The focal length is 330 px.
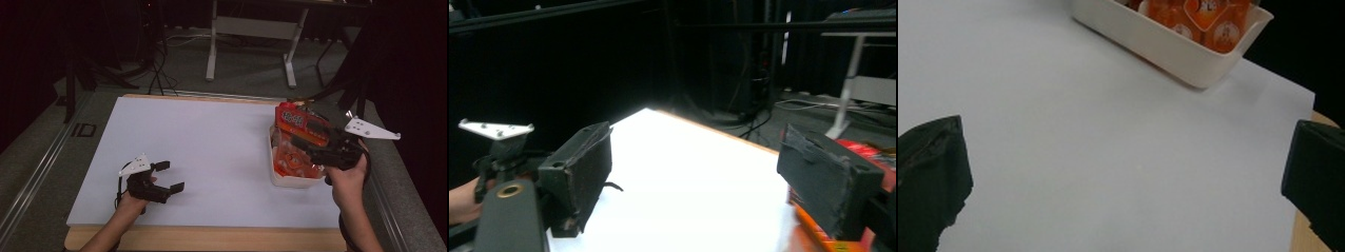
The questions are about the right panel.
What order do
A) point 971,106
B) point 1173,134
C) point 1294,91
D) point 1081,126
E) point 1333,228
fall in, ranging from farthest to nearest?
1. point 1294,91
2. point 1173,134
3. point 1081,126
4. point 971,106
5. point 1333,228

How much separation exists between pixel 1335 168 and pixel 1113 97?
0.252 metres

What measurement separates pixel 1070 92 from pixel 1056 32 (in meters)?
0.129

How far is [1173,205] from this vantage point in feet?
0.778

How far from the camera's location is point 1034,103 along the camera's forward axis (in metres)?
0.274

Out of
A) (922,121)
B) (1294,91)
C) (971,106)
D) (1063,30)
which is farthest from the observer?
(1294,91)

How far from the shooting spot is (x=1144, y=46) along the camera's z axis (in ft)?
1.295

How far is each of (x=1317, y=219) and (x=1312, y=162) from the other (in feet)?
0.046

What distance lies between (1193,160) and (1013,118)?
6.06 inches

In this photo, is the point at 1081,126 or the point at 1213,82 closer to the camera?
the point at 1081,126

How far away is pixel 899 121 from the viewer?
0.208 meters

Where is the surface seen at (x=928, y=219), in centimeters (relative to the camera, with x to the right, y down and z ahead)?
(-4.1, 2.0, 6.6)

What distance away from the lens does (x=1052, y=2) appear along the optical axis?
47.1cm

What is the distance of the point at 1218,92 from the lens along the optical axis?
0.413 meters

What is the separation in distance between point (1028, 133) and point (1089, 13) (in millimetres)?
233

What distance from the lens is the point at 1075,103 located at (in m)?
0.294

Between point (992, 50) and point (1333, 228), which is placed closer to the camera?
point (1333, 228)

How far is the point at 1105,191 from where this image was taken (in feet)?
0.742

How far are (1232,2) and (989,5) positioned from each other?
287 millimetres

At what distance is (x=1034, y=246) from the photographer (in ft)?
0.580

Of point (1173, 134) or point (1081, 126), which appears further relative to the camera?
point (1173, 134)

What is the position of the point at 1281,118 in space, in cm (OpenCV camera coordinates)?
(19.6, -0.9, 41.7)

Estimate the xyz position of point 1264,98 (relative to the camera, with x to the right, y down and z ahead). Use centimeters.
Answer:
(18.7, -3.6, 44.6)
